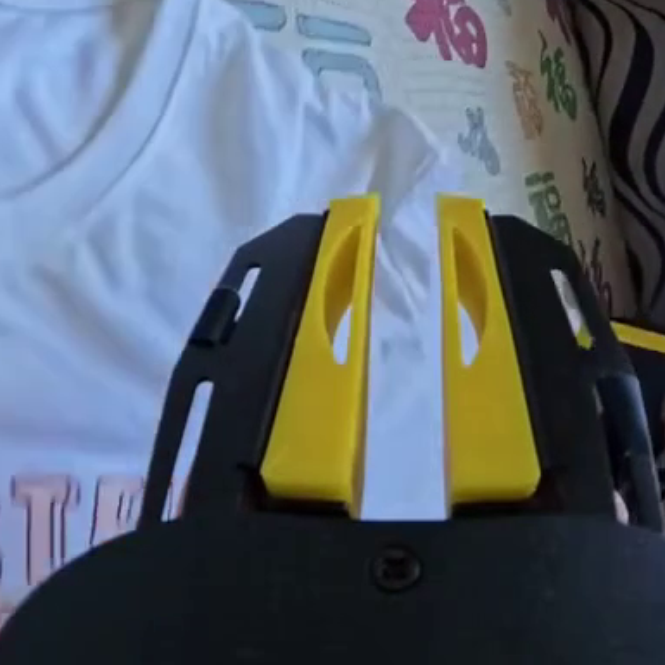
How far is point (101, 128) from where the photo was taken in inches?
6.50

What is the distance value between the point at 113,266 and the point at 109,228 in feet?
0.05

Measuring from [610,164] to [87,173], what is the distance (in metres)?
0.66

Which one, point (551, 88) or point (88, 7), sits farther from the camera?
point (551, 88)

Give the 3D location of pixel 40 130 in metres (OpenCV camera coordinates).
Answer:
(-0.109, -0.064, 0.150)

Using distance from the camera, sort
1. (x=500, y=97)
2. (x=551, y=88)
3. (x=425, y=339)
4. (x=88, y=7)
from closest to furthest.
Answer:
(x=88, y=7) < (x=425, y=339) < (x=500, y=97) < (x=551, y=88)

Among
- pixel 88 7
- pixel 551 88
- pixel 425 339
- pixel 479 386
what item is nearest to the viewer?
pixel 479 386

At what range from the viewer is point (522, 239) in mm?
98

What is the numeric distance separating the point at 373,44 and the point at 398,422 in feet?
0.75

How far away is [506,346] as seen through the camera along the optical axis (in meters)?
0.08

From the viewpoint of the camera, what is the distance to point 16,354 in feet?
0.49

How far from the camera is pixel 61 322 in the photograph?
15.8 centimetres

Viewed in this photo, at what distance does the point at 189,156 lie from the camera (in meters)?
0.19

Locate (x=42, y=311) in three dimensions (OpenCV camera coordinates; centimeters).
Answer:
(-9.9, -0.1, 15.4)

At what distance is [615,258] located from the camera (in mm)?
574

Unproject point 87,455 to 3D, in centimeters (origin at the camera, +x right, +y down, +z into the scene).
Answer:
(-8.4, 4.6, 16.1)

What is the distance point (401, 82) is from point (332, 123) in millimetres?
79

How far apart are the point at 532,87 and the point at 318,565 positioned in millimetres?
515

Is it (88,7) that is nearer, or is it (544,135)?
(88,7)

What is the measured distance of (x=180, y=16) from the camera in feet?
0.55

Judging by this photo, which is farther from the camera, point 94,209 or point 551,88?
point 551,88

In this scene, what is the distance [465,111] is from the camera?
334 mm
